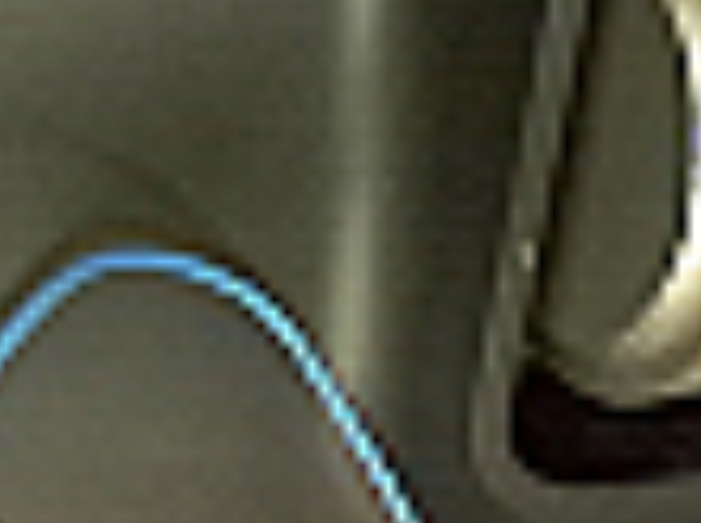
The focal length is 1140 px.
Tell me the distance between the spot at (541,325) and the spot at (516,516).
a. 5.0 centimetres
b. 7.7 centimetres
Answer: b
Any idea how far the spot at (172,516) is from the spot at (592,376)?
a. 2.1 centimetres
b. 6.5 centimetres
c. 11.4 centimetres
d. 3.7 centimetres
Answer: c
Checking: how far is the spot at (350,70) from my camera right now?
a. 15.8 centimetres
b. 94.0 centimetres
c. 28.7 centimetres
d. 51.9 centimetres
Answer: c
I need to know which is nearer the camera, the spot at (592,376) or the spot at (516,516).
a. the spot at (516,516)
b. the spot at (592,376)
Answer: b
Is the camera more than 40 centimetres away from the spot at (541,325)?
a. No
b. Yes
Answer: a
How far off is the spot at (223,465) from the spot at (286,363)?
a. 1.5 centimetres
b. 3.1 centimetres
Answer: b
